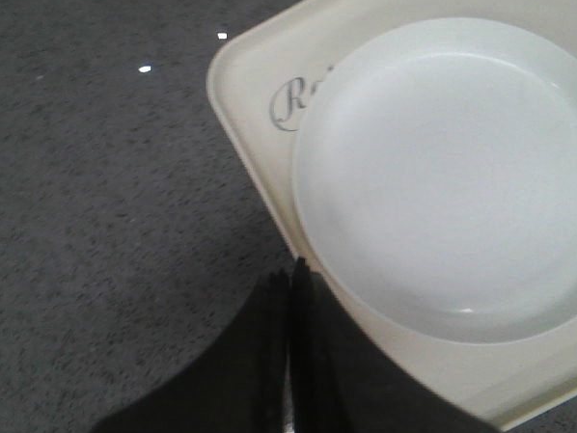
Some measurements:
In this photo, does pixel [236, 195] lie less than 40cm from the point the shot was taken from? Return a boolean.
true
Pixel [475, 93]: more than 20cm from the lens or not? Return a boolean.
true
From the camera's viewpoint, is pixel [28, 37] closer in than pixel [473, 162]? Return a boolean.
false
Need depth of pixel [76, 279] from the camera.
Pixel [76, 279] sits about 29.8cm away.
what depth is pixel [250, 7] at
I'd say 32.5cm.
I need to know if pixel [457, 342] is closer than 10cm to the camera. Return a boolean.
false
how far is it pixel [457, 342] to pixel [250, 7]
I'd say 25.2cm.
